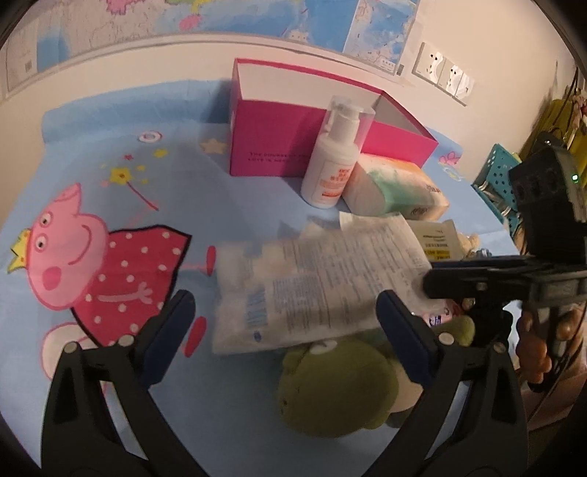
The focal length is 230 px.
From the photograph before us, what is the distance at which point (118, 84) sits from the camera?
0.258 meters

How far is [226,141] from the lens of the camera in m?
0.296

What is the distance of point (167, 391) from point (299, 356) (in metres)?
0.089

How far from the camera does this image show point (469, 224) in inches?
12.20

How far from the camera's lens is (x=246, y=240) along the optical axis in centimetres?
19.4

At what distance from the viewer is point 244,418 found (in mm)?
101

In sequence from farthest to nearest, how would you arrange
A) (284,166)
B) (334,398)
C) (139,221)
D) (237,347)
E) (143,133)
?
(143,133), (284,166), (139,221), (237,347), (334,398)

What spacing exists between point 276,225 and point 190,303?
127mm

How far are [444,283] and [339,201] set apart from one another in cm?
16.5

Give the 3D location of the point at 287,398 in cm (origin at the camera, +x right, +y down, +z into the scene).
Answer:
(0.1, 7.9, 8.5)

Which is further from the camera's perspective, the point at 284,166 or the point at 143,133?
the point at 143,133

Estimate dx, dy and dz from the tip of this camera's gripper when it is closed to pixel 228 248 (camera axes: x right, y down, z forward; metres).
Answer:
(-0.047, -0.020, 0.054)

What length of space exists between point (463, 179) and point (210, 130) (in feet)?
2.030

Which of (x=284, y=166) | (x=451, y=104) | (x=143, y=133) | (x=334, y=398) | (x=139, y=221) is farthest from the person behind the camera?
(x=451, y=104)

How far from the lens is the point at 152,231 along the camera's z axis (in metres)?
0.175

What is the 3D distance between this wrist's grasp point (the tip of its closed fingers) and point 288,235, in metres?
0.084

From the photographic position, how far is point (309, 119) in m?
0.205

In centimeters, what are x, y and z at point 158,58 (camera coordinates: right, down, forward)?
(-21.4, -29.2, 25.4)

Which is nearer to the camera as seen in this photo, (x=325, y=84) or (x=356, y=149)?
(x=356, y=149)

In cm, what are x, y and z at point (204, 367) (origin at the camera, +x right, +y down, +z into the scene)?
(-5.1, 8.8, 11.8)

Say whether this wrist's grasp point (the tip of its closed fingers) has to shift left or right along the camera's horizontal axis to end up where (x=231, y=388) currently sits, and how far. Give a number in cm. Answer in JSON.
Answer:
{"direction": "left", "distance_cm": 3.3}

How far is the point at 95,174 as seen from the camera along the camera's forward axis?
0.656 ft

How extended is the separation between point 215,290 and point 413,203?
0.204 metres

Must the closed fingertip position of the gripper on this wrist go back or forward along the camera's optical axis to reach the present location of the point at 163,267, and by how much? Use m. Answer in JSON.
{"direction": "forward", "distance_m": 0.026}

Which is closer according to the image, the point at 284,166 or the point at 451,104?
the point at 284,166

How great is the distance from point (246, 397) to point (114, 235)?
17.1cm

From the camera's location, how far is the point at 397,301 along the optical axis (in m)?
0.093
